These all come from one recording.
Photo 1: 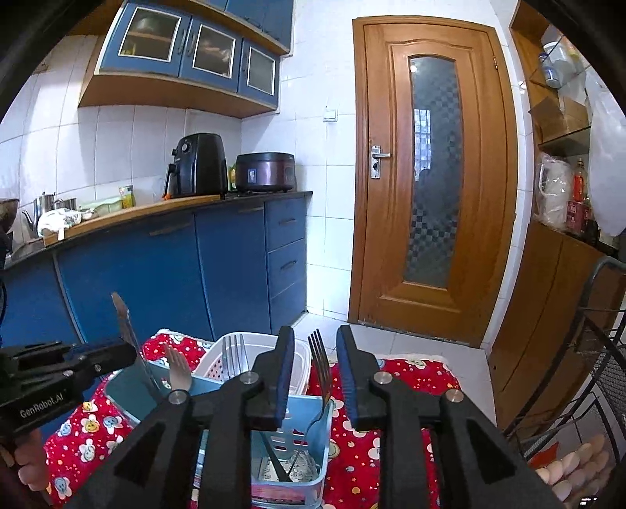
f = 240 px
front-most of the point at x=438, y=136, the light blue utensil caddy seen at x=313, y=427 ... light blue utensil caddy seen at x=313, y=427
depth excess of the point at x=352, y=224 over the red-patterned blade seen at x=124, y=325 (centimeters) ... 115.3
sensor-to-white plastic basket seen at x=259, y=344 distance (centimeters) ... 31.8
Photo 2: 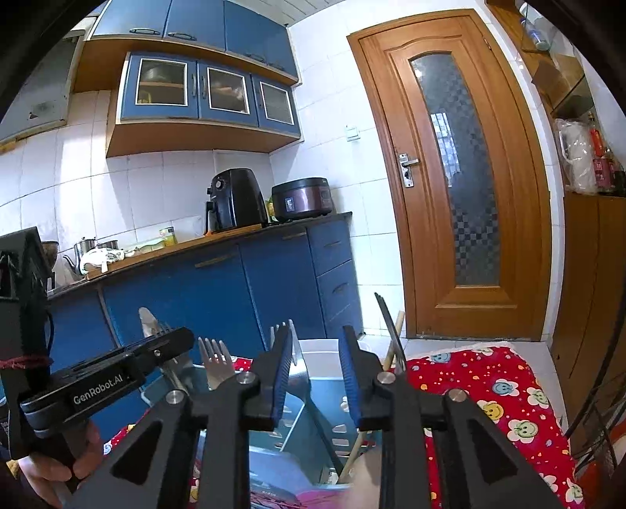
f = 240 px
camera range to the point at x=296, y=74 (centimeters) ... 118.7
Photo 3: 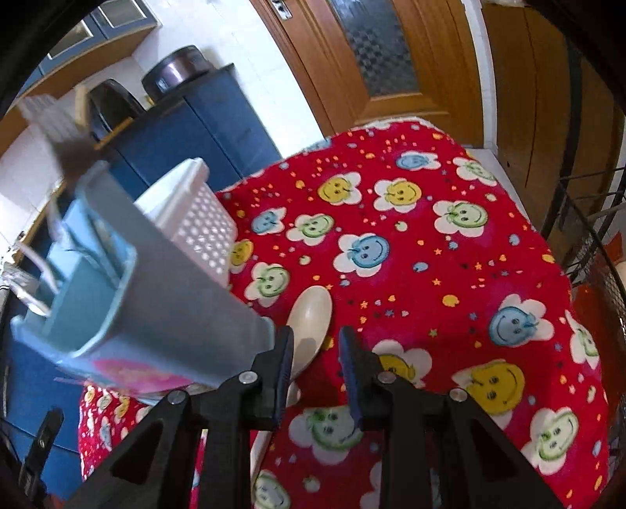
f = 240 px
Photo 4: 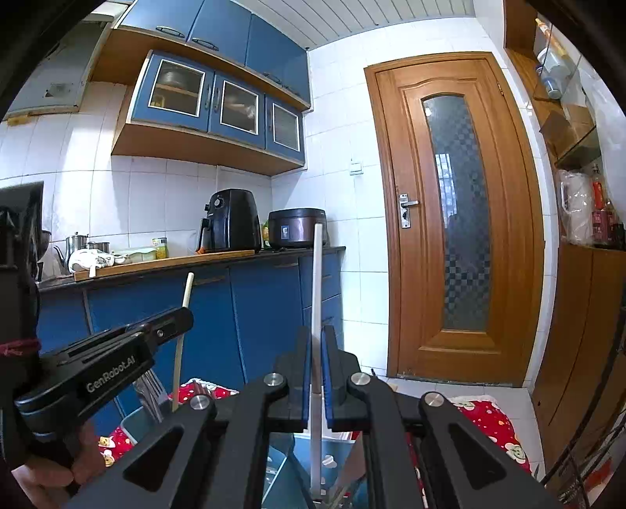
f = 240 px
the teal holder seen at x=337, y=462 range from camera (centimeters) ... 12.6
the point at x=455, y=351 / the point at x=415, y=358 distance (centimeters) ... 23.6
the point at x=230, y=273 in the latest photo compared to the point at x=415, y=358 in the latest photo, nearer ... point at x=230, y=273 in the latest photo
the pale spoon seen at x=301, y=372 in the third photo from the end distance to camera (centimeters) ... 15.0
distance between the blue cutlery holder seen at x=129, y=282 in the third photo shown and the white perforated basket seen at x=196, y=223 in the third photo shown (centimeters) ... 12.2
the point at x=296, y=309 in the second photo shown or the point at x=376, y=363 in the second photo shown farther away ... point at x=296, y=309 in the second photo shown
